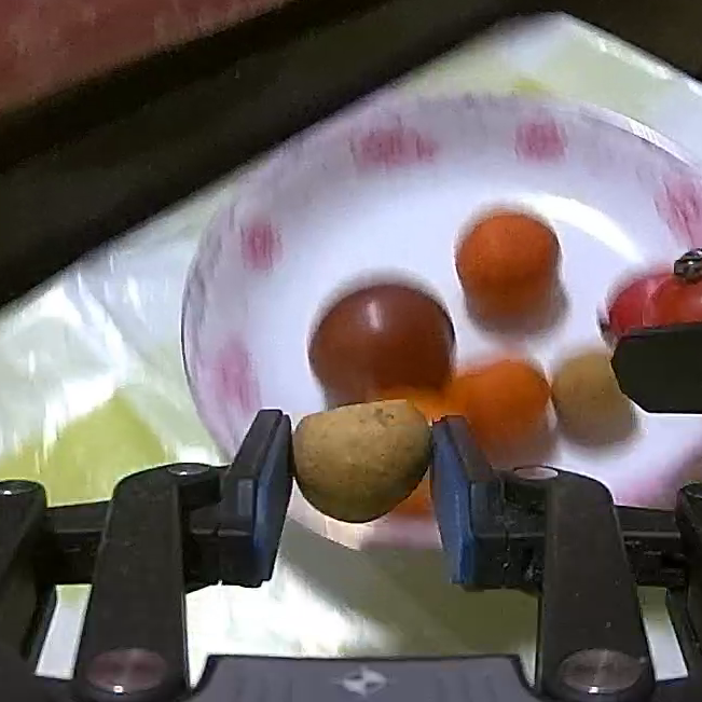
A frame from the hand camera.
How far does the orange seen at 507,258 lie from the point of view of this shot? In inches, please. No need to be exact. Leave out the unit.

10

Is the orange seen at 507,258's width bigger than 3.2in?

no

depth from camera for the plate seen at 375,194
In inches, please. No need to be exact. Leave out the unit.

11

